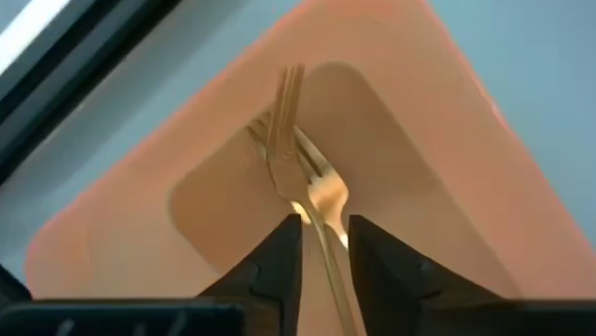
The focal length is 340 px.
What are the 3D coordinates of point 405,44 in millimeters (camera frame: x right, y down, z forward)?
(43, -50, 135)

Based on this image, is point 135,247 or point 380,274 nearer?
point 380,274

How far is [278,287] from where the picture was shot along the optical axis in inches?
2.41

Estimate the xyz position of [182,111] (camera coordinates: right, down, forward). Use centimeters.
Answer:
(-4.9, -2.4, 14.1)

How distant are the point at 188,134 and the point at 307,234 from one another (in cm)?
6.5

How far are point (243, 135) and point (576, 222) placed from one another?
153mm

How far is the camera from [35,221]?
0.491 feet

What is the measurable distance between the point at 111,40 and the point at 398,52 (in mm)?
111

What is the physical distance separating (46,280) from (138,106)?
3.56 inches

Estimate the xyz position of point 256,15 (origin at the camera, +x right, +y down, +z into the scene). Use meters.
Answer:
(-0.016, -0.061, 0.134)

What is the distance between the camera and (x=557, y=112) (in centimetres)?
14.1

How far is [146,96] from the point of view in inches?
5.55

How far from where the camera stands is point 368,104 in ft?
0.458

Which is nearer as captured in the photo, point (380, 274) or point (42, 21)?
point (380, 274)

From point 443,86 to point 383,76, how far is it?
26mm

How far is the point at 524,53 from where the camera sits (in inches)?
5.37

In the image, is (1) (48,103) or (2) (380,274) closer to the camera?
(2) (380,274)

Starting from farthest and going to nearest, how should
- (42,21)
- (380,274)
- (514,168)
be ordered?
(514,168)
(42,21)
(380,274)

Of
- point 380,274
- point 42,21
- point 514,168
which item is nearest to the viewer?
point 380,274

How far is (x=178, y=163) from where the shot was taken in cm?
14.3

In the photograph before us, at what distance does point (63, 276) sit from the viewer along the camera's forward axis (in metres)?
0.150

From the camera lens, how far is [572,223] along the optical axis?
5.91 inches

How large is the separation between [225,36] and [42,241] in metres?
0.123
